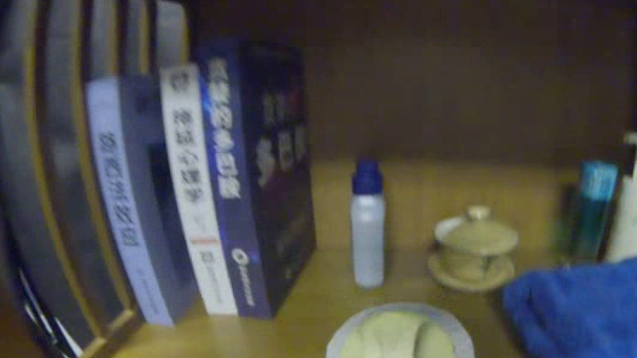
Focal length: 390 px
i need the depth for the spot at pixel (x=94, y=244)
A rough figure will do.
12 inches

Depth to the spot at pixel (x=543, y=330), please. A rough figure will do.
9 inches

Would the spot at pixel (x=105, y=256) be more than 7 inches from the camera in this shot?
Yes

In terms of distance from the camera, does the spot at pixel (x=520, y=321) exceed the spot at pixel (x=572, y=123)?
No

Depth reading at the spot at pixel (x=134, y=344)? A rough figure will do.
12 inches

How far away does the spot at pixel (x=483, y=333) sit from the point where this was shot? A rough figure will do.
11 inches

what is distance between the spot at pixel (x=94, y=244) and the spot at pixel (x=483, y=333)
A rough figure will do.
13 inches

